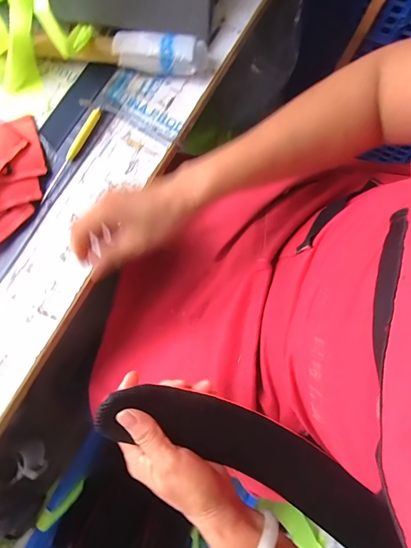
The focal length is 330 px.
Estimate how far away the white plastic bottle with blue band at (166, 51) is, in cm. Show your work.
Opposite edges: (112, 50), (208, 57)
Real size across the line of sight ≈ 12.7 cm
Size in pixels = √((208 - 112)² + (57 - 50)²) = 96 px
Depth = focal length · real size / size in pixels = 330 · 12.7 / 96 = 43.7 cm
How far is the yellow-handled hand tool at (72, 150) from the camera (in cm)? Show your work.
Opposite edges: (99, 108), (42, 202)
Real size across the line of sight ≈ 14.1 cm
Size in pixels = √((99 - 42)² + (202 - 108)²) = 110 px
Depth = focal length · real size / size in pixels = 330 · 14.1 / 110 = 42.3 cm
